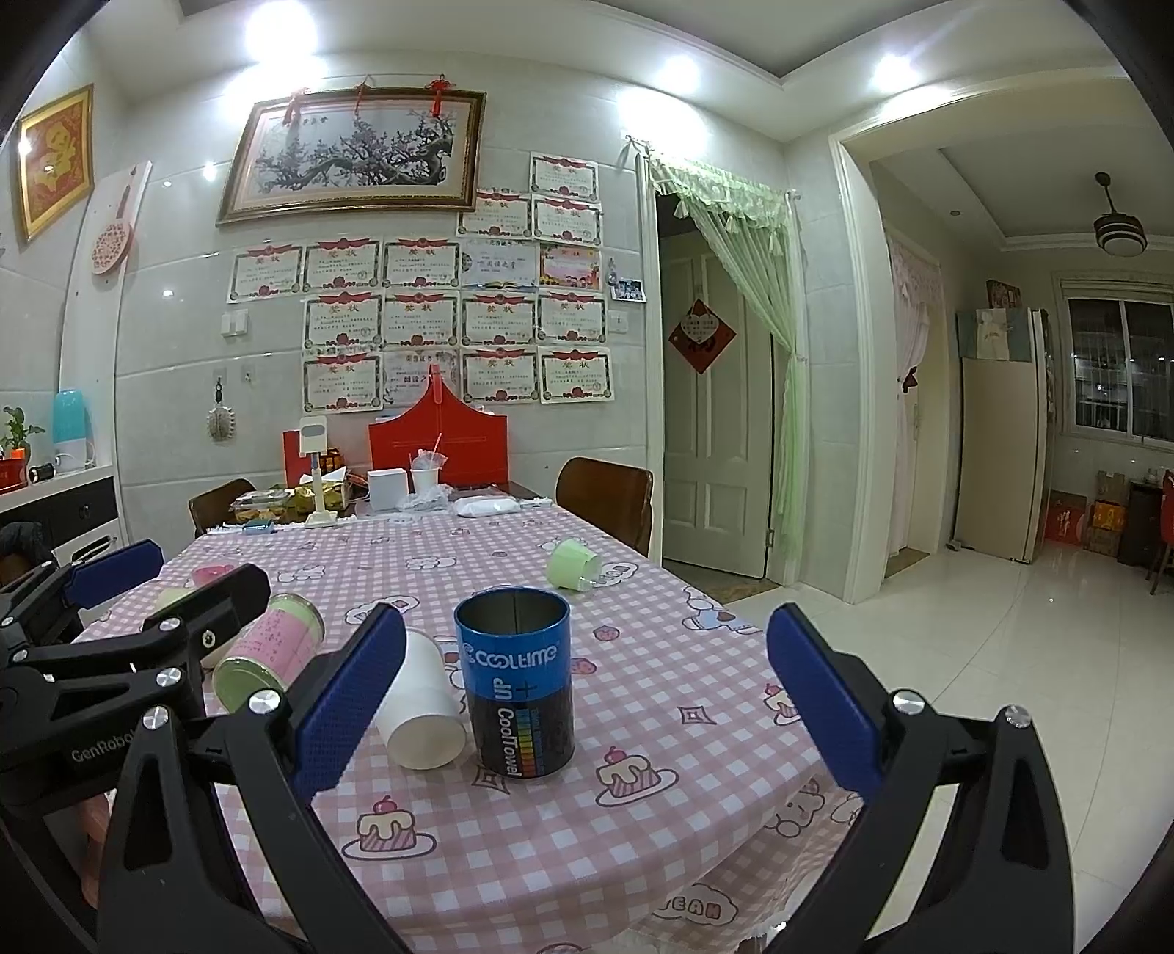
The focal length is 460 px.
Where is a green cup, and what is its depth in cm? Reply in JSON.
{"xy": [572, 564], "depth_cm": 52.8}
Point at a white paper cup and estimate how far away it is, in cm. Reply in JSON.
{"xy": [417, 720], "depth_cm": 22.7}
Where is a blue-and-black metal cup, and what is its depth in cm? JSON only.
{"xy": [495, 667], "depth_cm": 21.8}
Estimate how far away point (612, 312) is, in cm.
162.7
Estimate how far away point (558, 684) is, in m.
0.232
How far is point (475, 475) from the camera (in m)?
1.306
